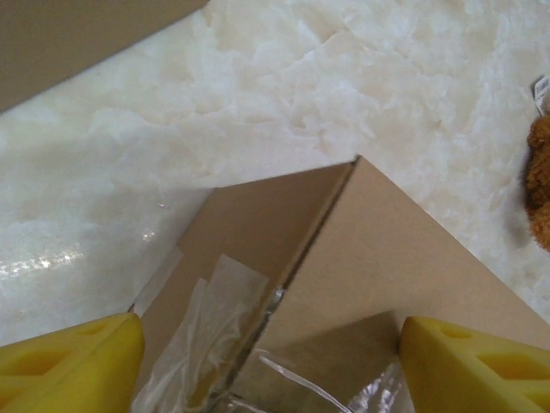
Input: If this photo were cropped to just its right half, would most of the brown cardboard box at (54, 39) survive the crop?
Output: No
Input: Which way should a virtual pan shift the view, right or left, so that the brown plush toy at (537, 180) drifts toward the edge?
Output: Left
